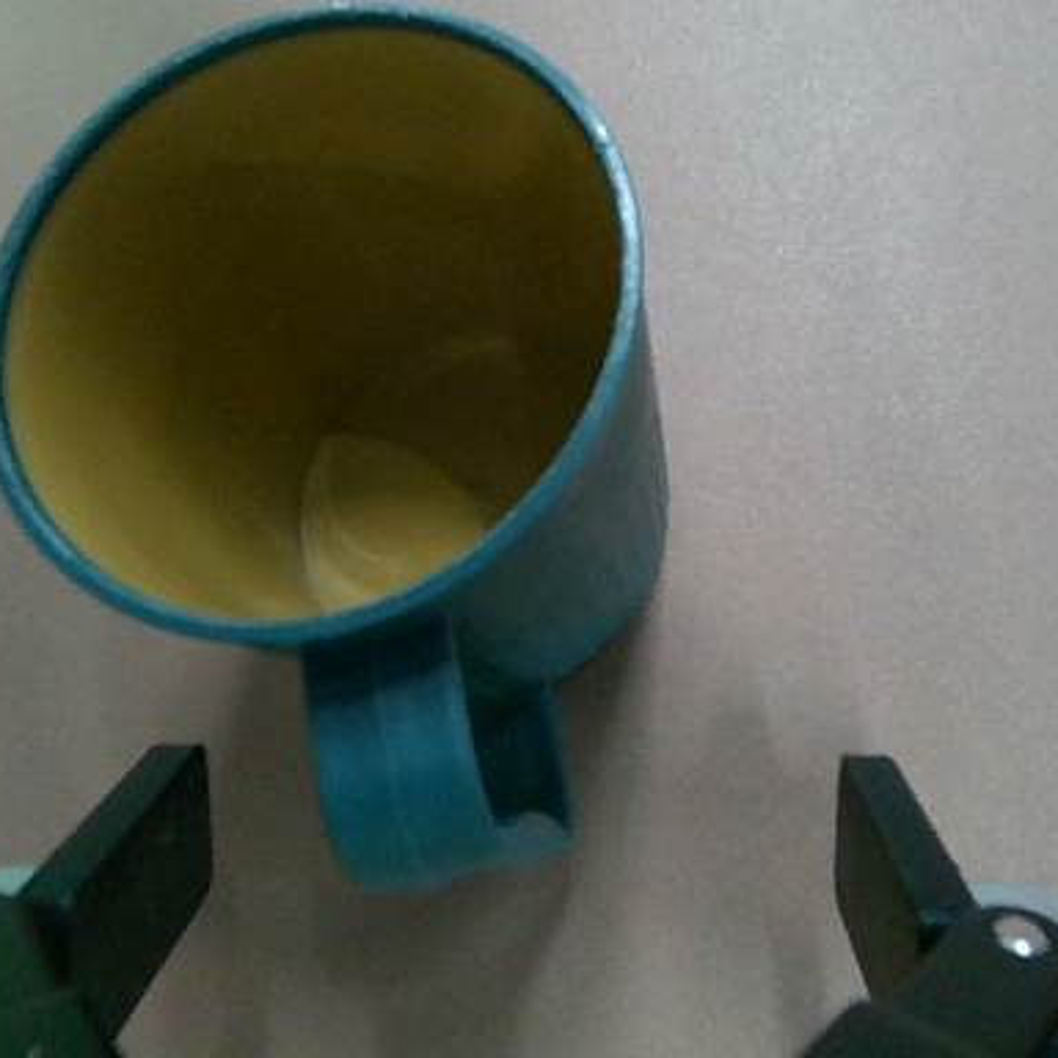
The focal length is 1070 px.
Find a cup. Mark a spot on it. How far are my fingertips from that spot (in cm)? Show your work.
Where the fingertips would meet: pixel (525, 812), depth ≈ 16.4 cm
Cup: pixel (318, 398), depth ≈ 21.2 cm
Forward = object depth - fingertip depth = 21.2 - 16.4 = 4.8 cm
Right of the fingertips ≈ -4.4 cm
Down from the fingertips ≈ -6.4 cm
Distance = √(forward² + right² + down²) = √(4.8² + (-4.4)² + (-6.4)²) = 9.1 cm
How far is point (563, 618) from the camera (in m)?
0.15
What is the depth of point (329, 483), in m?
0.22
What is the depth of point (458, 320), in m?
0.22
